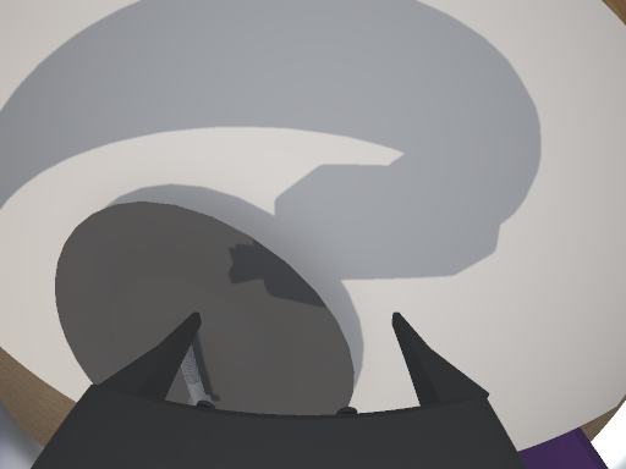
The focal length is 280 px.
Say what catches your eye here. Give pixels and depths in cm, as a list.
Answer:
- bolt (193, 379): 16.5 cm
- plate (217, 276): 15.0 cm

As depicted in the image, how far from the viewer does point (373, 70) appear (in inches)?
4.91

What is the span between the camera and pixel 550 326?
170 millimetres

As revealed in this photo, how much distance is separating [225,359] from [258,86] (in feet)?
0.573

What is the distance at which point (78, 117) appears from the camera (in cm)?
13.0

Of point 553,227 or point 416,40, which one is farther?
point 553,227

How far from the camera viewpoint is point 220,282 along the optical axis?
15.2 cm

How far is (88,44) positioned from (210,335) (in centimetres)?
22.6

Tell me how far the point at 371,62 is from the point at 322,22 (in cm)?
3.5

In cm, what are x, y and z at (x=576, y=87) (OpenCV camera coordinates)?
(19.4, -10.8, 11.5)

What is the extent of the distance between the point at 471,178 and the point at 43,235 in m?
0.323

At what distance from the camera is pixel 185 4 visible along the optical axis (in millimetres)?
112

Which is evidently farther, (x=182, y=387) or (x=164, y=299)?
(x=182, y=387)

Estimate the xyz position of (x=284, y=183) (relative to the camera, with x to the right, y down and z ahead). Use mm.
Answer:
(-15, -27, 143)

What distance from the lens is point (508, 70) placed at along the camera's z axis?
118 millimetres

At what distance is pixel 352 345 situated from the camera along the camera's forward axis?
17.2 cm

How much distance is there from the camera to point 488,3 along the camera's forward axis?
10.5cm

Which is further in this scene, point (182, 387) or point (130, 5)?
point (182, 387)
